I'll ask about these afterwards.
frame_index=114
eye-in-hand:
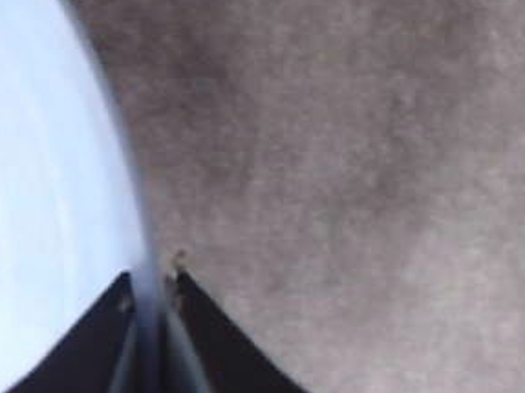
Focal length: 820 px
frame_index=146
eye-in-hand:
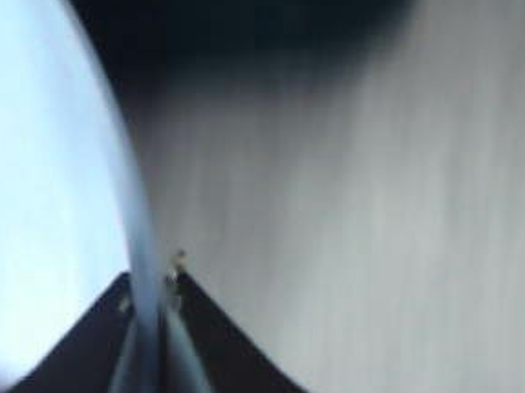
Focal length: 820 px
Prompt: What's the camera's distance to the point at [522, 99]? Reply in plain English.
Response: 6.8 in, roughly.

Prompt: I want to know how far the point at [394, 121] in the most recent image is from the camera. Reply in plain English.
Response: It's about 7.1 in away.

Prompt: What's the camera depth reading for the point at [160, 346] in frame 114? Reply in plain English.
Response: It's 4.8 in away.

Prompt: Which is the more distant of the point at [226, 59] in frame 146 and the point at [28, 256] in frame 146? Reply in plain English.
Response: The point at [226, 59] in frame 146 is the more distant one.

